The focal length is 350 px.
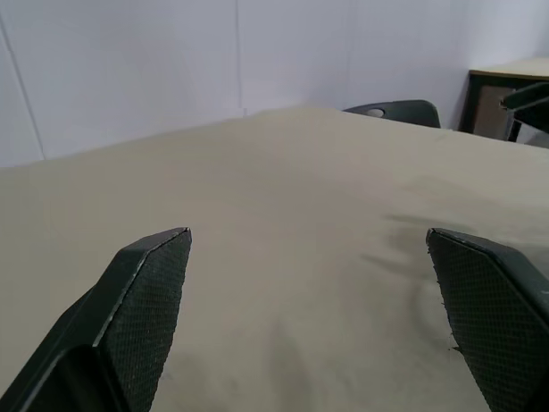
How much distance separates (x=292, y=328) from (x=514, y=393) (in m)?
0.154

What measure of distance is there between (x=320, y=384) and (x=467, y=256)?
125 mm

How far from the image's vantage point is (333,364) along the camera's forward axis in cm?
18.6

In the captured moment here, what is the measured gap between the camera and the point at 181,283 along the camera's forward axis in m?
0.098

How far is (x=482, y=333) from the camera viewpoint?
0.076 meters

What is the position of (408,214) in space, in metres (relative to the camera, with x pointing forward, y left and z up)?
(0.340, -0.132, -0.009)

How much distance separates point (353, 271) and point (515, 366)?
19.4 cm

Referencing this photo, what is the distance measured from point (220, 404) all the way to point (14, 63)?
556 mm

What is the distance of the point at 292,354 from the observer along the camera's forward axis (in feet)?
0.634

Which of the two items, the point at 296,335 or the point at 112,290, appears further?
the point at 296,335

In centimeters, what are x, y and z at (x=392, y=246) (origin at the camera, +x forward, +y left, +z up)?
(28.8, -9.8, -3.4)

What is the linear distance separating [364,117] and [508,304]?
747 mm

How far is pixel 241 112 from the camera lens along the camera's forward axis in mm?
762

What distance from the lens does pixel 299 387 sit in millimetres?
174

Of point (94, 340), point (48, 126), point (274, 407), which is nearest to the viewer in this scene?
point (94, 340)

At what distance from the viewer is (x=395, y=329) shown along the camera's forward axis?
8.02 inches

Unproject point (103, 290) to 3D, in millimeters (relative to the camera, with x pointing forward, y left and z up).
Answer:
(66, 33, -16)

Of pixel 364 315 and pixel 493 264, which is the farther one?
pixel 364 315

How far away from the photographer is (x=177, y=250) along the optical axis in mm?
94

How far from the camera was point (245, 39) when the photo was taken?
0.715 meters

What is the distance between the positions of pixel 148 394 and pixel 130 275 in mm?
27

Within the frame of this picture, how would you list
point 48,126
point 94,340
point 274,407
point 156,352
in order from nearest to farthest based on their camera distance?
point 94,340 < point 156,352 < point 274,407 < point 48,126

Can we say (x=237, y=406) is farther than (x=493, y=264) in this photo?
Yes
